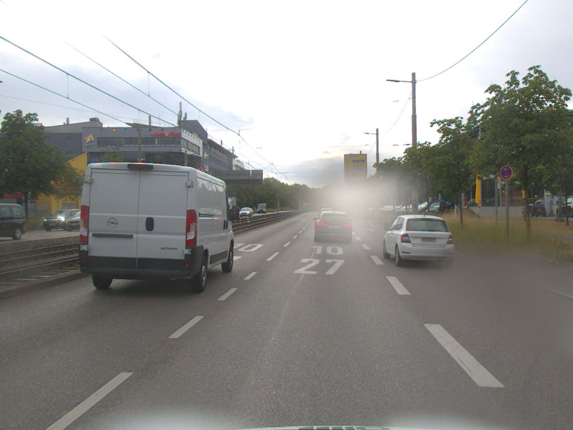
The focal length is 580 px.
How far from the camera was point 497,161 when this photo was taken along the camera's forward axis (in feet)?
58.9

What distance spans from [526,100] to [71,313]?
15316 mm

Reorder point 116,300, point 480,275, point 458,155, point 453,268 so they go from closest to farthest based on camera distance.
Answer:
point 116,300 → point 480,275 → point 453,268 → point 458,155

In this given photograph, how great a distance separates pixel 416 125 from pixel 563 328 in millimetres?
36862

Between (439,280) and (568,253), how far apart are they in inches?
228

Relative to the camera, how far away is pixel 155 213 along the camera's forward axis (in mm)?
9362

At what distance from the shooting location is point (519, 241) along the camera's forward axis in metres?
20.0

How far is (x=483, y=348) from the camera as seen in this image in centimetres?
681

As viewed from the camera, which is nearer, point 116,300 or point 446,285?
point 116,300

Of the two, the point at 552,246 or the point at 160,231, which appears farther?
the point at 552,246

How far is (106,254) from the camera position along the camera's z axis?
30.9 ft

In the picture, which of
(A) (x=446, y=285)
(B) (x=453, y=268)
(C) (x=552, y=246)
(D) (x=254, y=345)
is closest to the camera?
(D) (x=254, y=345)

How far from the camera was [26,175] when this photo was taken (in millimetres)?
51066

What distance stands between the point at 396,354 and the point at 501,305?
179 inches

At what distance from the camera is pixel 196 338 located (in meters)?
7.00

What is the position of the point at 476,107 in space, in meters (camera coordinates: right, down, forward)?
(6.57, -3.55, 19.69)

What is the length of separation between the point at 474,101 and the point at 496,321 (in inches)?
503

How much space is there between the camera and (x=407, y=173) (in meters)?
37.2

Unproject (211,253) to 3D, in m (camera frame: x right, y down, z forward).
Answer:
(-1.44, 0.70, 11.22)

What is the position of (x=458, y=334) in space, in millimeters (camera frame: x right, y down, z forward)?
(2247, 1490, 7485)

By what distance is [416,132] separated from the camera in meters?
43.4

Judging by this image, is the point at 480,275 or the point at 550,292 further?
the point at 480,275

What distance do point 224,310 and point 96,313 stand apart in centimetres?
186
